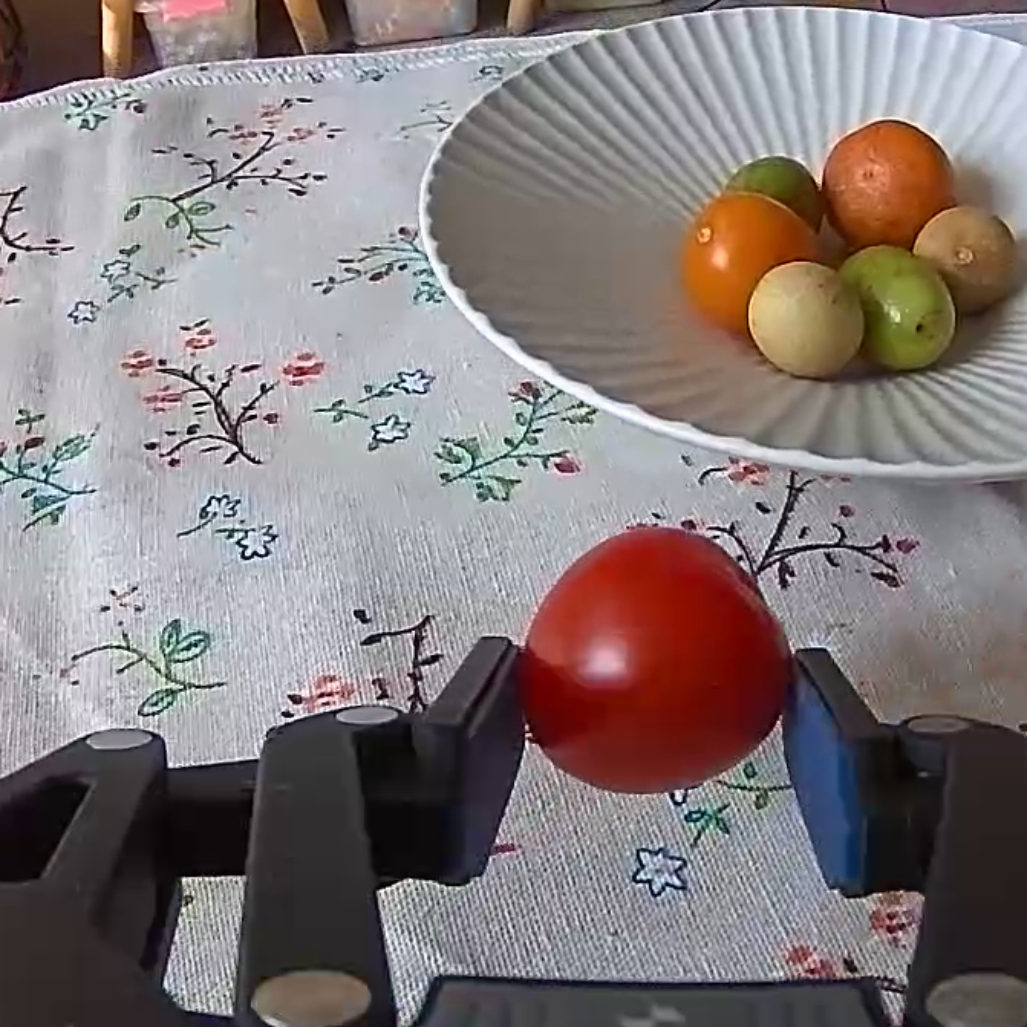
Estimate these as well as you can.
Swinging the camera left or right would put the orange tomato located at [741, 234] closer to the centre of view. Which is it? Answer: right
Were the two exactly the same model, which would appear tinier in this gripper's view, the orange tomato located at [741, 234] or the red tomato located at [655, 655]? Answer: the orange tomato
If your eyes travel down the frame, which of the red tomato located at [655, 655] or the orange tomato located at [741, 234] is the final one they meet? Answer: the red tomato
